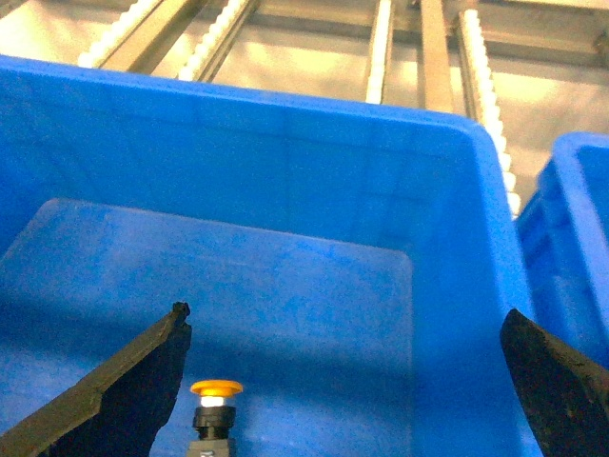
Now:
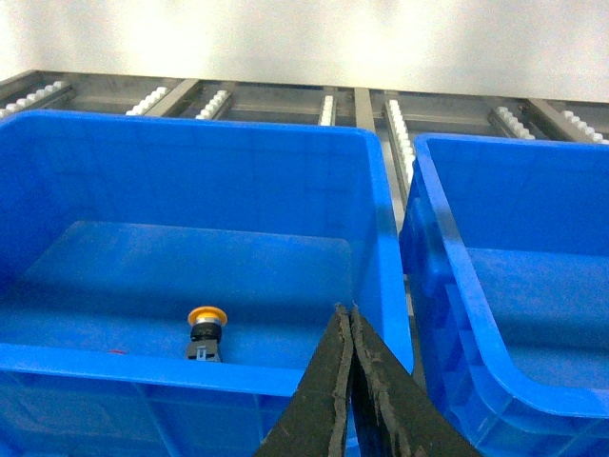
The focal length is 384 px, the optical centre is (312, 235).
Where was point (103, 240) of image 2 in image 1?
[83, 232]
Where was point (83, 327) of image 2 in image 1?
[53, 376]
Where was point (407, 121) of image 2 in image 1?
[488, 43]
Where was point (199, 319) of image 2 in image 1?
[204, 397]
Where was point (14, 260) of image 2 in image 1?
out of view
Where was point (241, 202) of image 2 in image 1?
[266, 199]
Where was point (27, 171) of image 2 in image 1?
out of view
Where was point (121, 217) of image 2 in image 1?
[106, 200]
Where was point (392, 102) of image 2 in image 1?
[470, 13]
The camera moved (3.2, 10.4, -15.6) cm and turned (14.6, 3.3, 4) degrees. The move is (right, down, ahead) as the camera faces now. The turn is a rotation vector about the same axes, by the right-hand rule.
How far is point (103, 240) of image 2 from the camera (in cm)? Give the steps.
In image 1: (83, 232)
Lens distortion: small
With the camera's turn undone = (83, 232) rotated by (-14.6, -3.3, -4) degrees = (46, 352)
Parallax in y = 352 - 240 = 112 px
Pixels from centre = 352 - 235 = 117 px
Depth = (focal length · move down - pixels from centre · move ahead) / parallax = (384 · 10.4 - 117 · (-15.6)) / 112 = (3993.6 - (-1825.2)) / 112 = 5818.8 / 112 = 52.0 cm
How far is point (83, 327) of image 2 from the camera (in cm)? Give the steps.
In image 1: (53, 376)
Lens distortion: small
With the camera's turn undone = (53, 376) rotated by (-14.6, -3.3, -4) degrees = (-8, 536)
Parallax in y = 536 - 327 = 209 px
Pixels from centre = 536 - 235 = 301 px
Depth = (focal length · move down - pixels from centre · move ahead) / parallax = (384 · 10.4 - 301 · (-15.6)) / 209 = (3993.6 - (-4695.6)) / 209 = 8689.2 / 209 = 41.6 cm
